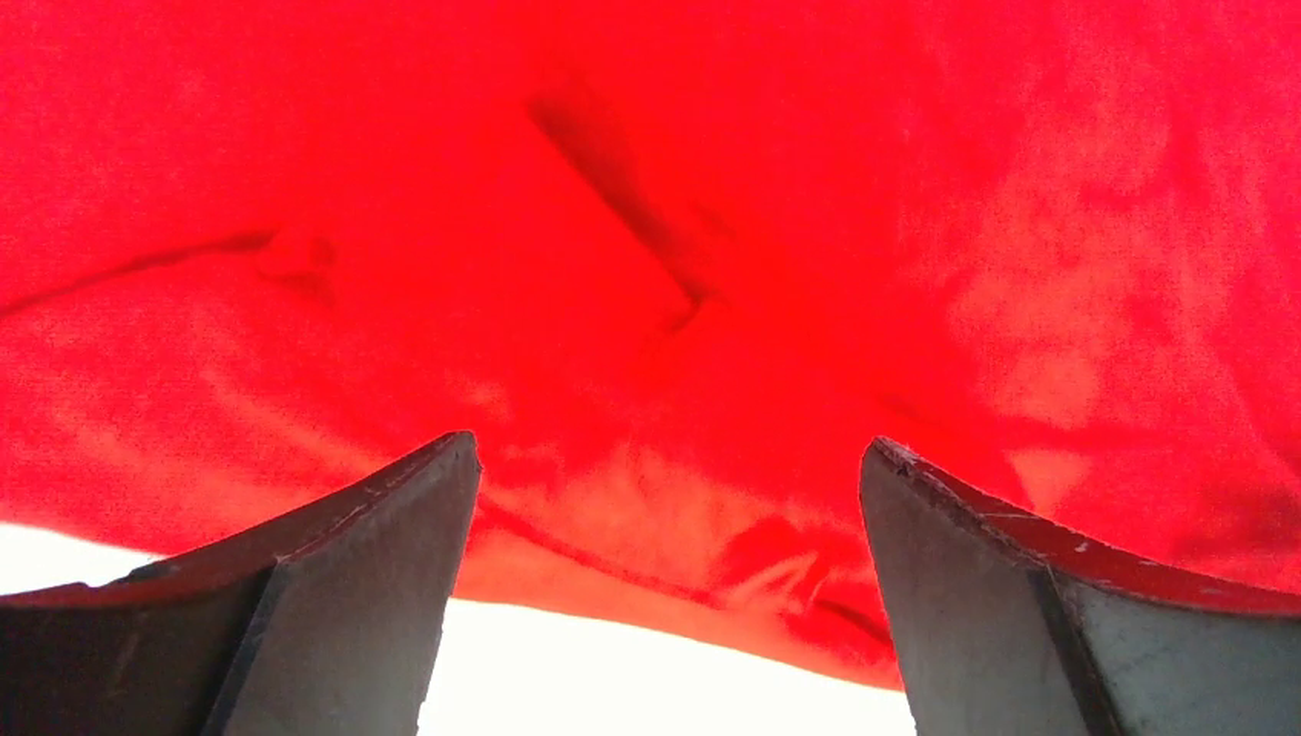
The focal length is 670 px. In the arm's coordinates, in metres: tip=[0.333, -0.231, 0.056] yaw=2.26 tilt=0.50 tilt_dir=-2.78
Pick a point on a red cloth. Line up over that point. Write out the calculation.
Red cloth: at (685, 241)
Going straight down, the gripper lands at: (636, 381)
Offset right in the image ≈ 0.013 m
Offset up in the image ≈ 0.040 m
Image right, in the arm's axes = (cos(yaw), sin(yaw)) = (cos(2.26), sin(2.26)) = (-0.636, 0.772)
Image up, in the arm's axes = (-sin(yaw), cos(yaw)) = (-0.772, -0.636)
Move = offset right * image right + offset up * image up = 0.013 * (-0.636, 0.772) + 0.040 * (-0.772, -0.636) = (-0.039, -0.015) m
New position = tip + move = (0.333, -0.231) + (-0.039, -0.015) = (0.294, -0.246) m
Distance to move = sqrt((-0.039)^2 + (-0.015)^2) = 0.042 m
Lined up to begin with (within 0.02 m)? 0.042 >= 0.02, so no
